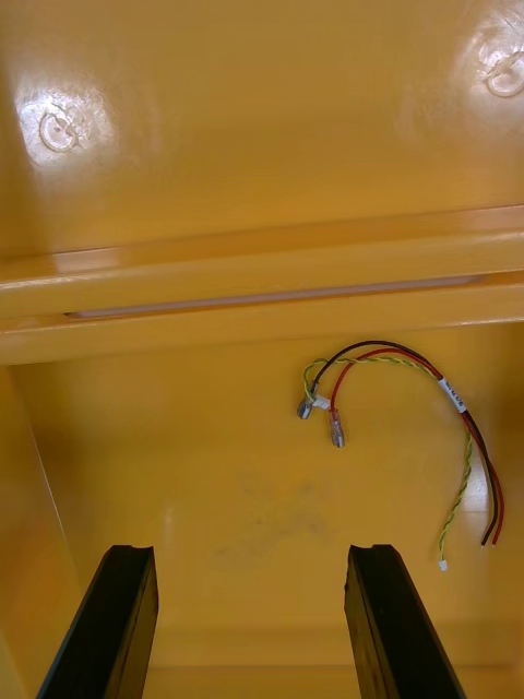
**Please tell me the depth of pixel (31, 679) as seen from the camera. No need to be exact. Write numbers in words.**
Twenty-four centimetres.

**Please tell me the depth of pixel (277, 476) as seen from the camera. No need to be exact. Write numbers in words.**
Twenty-six centimetres.

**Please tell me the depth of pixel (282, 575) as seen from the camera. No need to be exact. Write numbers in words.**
Twenty-eight centimetres.

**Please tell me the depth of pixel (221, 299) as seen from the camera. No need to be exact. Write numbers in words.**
Sixteen centimetres.

